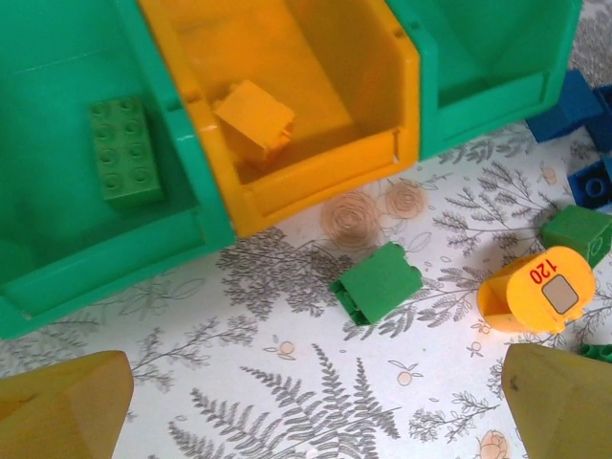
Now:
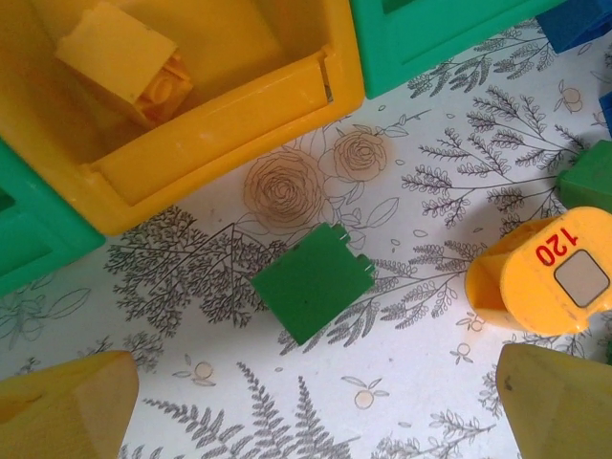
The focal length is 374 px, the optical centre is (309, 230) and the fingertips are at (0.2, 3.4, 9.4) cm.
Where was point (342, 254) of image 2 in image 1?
[401, 264]
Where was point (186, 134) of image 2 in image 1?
[307, 173]
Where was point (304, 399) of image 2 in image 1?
[361, 375]
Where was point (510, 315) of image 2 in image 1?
[512, 315]
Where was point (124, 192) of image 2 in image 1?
[262, 207]
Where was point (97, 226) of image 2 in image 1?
[238, 229]
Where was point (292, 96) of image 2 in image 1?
[373, 155]
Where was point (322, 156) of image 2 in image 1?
[378, 198]
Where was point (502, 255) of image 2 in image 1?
[505, 276]
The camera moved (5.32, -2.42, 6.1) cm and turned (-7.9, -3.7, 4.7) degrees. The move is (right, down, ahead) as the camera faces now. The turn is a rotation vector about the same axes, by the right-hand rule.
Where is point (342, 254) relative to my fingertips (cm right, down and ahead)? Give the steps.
In image 1: (401, 264)
Lens distortion: small
With the camera's turn undone = (401, 264) rotated by (7.9, 3.7, -4.7) degrees = (427, 204)
Disparity in x = 427 - 342 = 85 px
Pixels from centre = 427 - 309 = 118 px
Depth = (focal length * move right - pixels from centre * move ahead) / disparity = (374 * 5.32 - 118 * 6.1) / 85 = (1989.68 - 719.8) / 85 = 1269.88 / 85 = 14.9 cm
Right of the camera = (x - centre x) * depth / focal length = (342 - 309) * 14.9 / 374 = 1.3 cm
Down from the camera = (y - centre y) * depth / focal length = (254 - 230) * 14.9 / 374 = 1.0 cm
Offset = (right, down, depth) - fingertips = (1.3, 1.0, 14.9) - (0.2, 3.4, 9.4) = (1.1, -2.4, 5.5) cm
Between the fingers? no
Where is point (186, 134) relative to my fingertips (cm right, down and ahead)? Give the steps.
In image 1: (307, 173)
Lens distortion: small
With the camera's turn undone = (307, 173) rotated by (7.9, 3.7, -4.7) degrees = (325, 118)
Disparity in x = 325 - 186 = 139 px
Pixels from centre = 325 - 309 = 16 px
Depth = (focal length * move right - pixels from centre * move ahead) / disparity = (374 * 5.32 - 16 * 6.1) / 139 = (1989.68 - 97.6) / 139 = 1892.08 / 139 = 13.6 cm
Right of the camera = (x - centre x) * depth / focal length = (186 - 309) * 13.6 / 374 = -4.5 cm
Down from the camera = (y - centre y) * depth / focal length = (134 - 230) * 13.6 / 374 = -3.5 cm
Offset = (right, down, depth) - fingertips = (-4.5, -3.5, 13.6) - (0.2, 3.4, 9.4) = (-4.7, -6.9, 4.2) cm
Between the fingers? no
